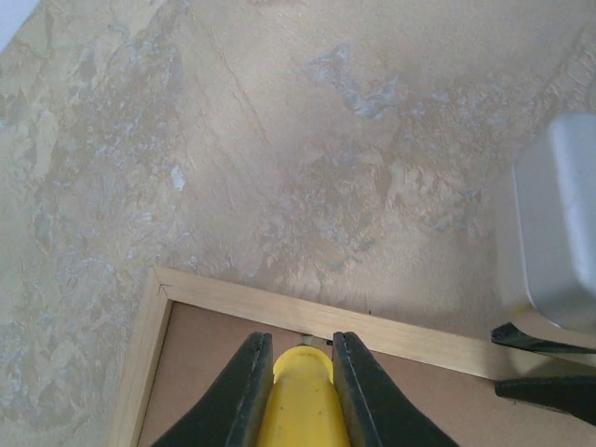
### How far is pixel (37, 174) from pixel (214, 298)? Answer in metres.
About 0.155 m

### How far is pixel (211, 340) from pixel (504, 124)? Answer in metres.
About 0.193 m

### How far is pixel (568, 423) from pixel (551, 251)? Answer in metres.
About 0.136 m

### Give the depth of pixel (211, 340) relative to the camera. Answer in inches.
About 7.7 in

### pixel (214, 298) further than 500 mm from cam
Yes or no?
No

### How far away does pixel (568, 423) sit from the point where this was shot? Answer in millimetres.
About 153 mm

